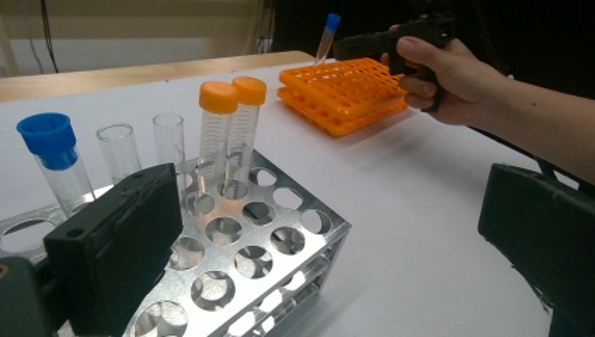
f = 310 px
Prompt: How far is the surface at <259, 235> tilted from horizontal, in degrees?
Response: 0 deg.

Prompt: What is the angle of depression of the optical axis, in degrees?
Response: 37 deg.

